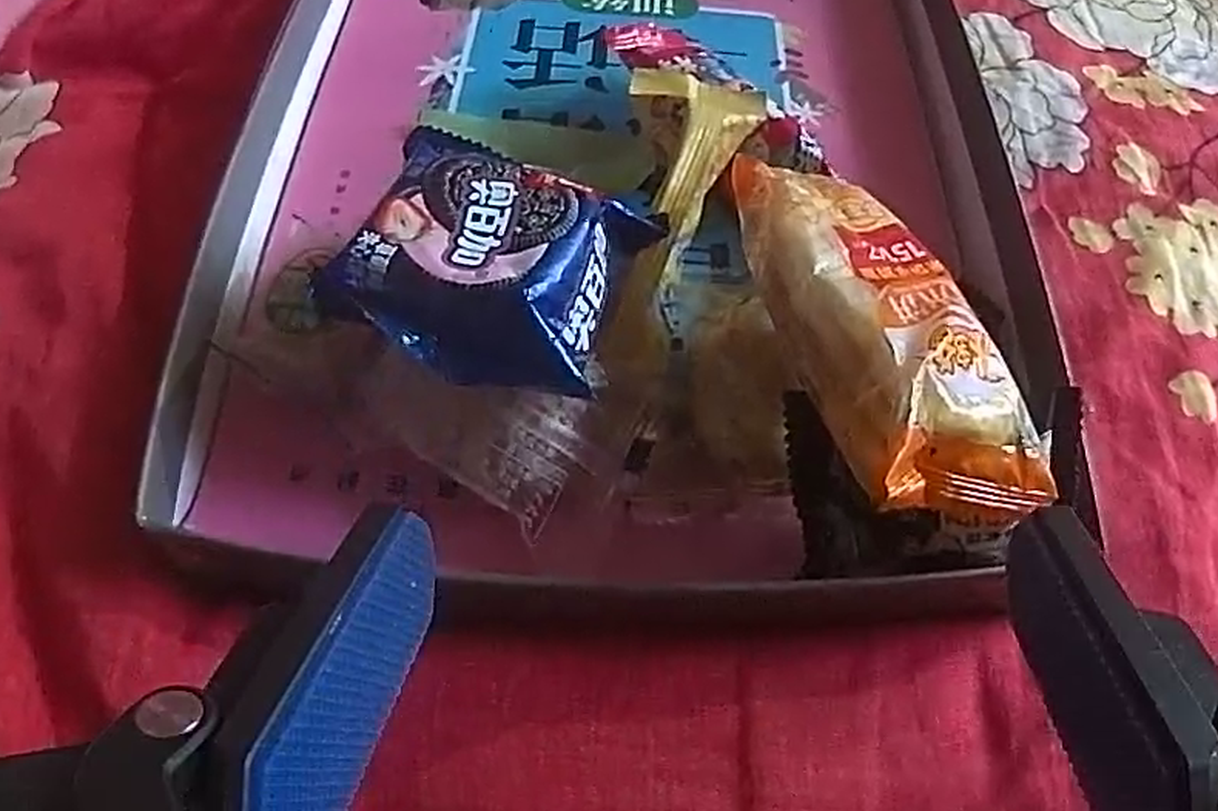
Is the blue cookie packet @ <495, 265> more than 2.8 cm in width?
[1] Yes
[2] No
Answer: 1
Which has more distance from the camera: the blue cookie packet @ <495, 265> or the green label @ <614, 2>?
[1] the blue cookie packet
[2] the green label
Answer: 2
